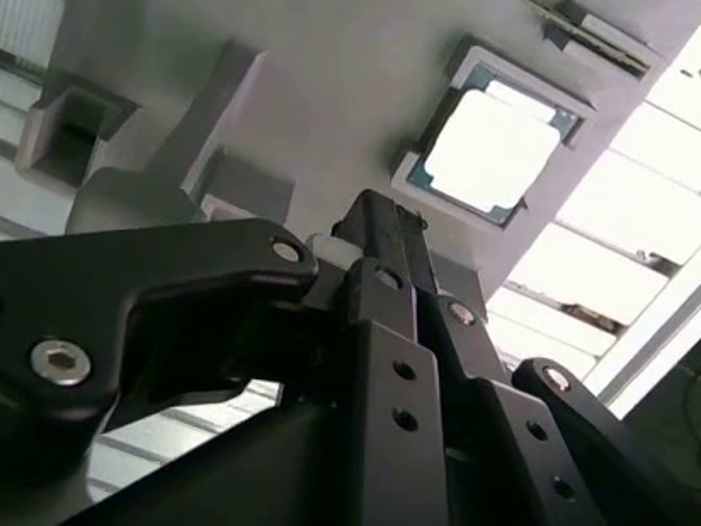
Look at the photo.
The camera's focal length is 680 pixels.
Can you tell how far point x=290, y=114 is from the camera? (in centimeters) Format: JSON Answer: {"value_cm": 27.6}
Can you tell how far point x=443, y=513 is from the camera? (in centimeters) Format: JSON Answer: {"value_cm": 7.1}
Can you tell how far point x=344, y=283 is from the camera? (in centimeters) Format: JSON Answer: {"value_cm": 12.0}
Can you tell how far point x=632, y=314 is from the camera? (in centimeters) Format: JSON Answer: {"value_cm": 33.2}
